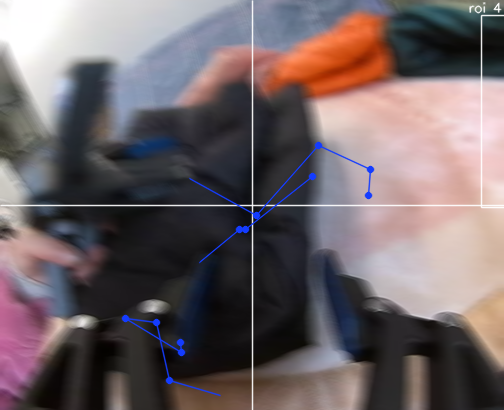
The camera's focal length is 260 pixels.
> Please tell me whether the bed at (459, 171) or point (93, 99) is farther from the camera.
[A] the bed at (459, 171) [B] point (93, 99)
[A]
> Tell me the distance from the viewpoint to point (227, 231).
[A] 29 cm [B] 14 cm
[B]
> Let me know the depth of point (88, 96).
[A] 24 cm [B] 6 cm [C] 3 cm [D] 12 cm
[D]
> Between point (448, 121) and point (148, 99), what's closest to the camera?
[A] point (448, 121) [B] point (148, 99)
[A]
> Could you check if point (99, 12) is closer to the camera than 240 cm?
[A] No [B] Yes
[B]
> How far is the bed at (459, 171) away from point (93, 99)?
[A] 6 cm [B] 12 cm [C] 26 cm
[C]
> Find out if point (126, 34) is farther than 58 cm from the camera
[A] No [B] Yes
[B]
